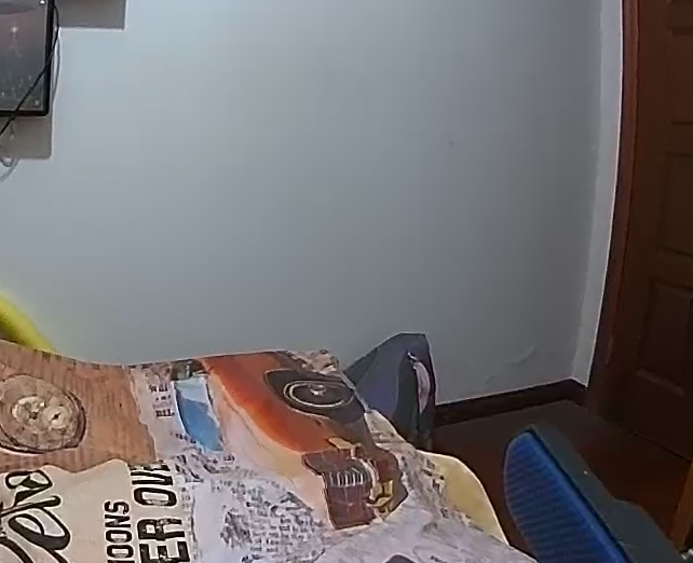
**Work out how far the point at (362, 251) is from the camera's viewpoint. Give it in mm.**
Estimated at 1907 mm.

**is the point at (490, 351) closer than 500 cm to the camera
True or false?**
True.

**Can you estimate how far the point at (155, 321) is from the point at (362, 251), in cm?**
Just about 61.7 cm.

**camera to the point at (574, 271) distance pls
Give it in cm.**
Approximately 235.8 cm.

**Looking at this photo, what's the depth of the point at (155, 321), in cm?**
That's 166.9 cm.

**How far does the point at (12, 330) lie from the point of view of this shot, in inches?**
Roughly 57.8 in.

